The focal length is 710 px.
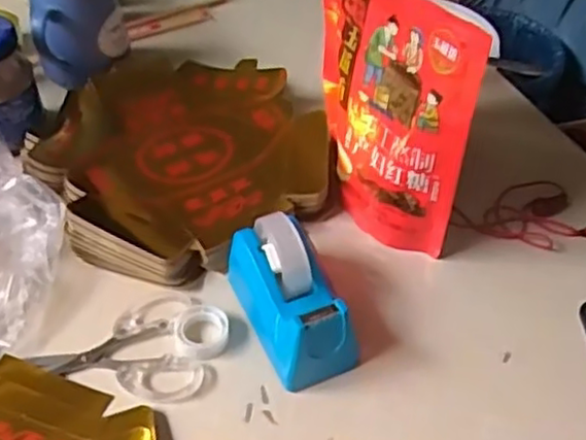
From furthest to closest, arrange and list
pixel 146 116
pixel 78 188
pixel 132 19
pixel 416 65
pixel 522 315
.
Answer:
pixel 132 19
pixel 146 116
pixel 78 188
pixel 522 315
pixel 416 65

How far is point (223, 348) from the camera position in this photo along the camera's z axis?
48.3 centimetres

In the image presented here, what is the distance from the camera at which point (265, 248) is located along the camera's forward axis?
47.1 cm

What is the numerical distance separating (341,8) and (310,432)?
0.935 feet

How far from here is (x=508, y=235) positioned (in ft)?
1.844

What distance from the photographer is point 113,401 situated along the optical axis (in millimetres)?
456

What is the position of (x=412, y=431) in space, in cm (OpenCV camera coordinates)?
(7.5, 13.3, 44.4)

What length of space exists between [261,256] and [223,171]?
0.132 m

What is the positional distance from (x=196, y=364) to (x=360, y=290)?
13.6cm

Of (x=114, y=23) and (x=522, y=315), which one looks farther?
(x=114, y=23)

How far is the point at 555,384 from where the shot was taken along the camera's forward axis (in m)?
0.464

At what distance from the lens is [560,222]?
57.1cm

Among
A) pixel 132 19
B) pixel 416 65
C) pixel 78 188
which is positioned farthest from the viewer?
pixel 132 19

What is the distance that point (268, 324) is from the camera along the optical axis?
1.529ft

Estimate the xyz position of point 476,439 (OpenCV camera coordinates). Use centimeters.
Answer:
(11.4, 13.6, 43.7)

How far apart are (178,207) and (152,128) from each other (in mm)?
107

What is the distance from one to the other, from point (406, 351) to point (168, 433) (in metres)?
0.167

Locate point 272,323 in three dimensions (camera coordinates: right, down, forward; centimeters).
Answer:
(-1.3, 6.7, 46.1)

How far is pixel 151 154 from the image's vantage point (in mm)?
605

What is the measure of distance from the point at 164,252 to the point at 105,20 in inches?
10.74

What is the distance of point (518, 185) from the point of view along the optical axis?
0.596 meters

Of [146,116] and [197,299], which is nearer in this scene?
[197,299]
